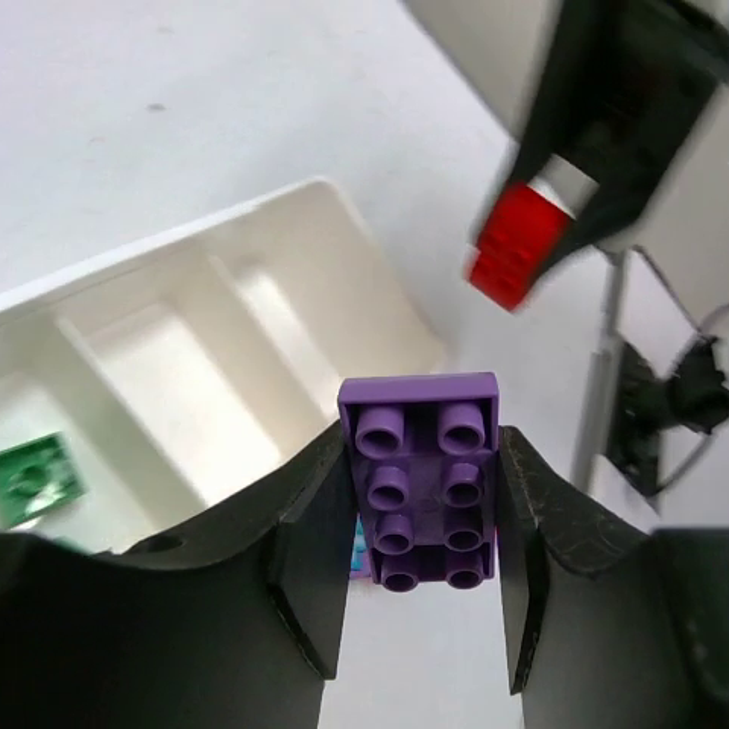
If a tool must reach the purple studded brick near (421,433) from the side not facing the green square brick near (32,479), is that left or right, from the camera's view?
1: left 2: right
2
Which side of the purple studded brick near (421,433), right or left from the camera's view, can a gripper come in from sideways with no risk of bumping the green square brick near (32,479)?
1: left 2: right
2
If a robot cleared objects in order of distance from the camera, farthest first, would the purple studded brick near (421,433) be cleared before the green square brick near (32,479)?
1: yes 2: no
2
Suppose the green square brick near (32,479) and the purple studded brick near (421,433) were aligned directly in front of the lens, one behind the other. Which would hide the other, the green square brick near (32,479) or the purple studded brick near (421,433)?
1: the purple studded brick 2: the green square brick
1
